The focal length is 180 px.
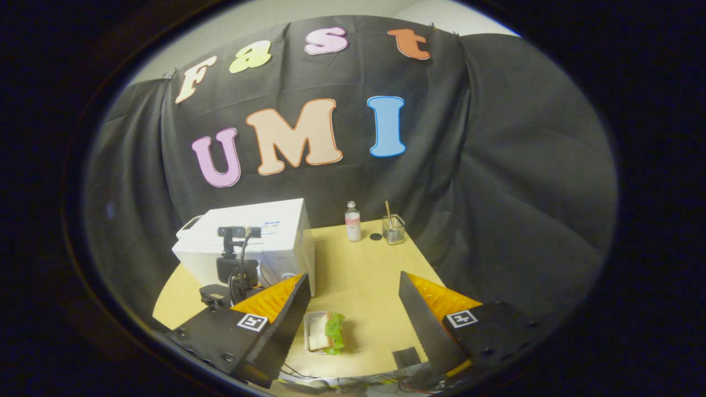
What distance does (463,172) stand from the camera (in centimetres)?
72.7

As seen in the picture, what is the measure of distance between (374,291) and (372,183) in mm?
508

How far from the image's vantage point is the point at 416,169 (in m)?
0.759

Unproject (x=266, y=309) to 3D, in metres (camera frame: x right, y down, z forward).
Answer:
(-0.053, 0.076, 0.078)

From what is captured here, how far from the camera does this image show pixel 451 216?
848 millimetres

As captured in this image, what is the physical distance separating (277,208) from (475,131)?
2.889 feet

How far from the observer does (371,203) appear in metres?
0.835

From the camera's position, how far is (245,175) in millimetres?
694

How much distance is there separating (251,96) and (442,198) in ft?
3.517

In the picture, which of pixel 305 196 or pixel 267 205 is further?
pixel 305 196

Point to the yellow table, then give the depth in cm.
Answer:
(364, 276), 55.0 cm

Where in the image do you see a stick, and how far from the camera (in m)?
[388,212], 0.741 m

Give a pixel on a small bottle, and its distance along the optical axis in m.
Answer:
(352,220), 0.697 m

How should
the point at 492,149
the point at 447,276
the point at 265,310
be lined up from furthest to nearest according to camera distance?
the point at 447,276 > the point at 492,149 > the point at 265,310

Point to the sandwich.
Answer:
(325, 332)

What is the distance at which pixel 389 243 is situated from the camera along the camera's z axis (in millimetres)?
690

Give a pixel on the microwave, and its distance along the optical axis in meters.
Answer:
(286, 250), 0.363 meters

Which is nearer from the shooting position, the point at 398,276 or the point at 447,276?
the point at 398,276

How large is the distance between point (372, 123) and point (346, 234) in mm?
560

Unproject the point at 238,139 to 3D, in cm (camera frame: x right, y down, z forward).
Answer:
(-49.9, -29.3, 61.5)

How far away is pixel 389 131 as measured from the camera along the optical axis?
0.682 m

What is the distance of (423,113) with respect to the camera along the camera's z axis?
64.9cm
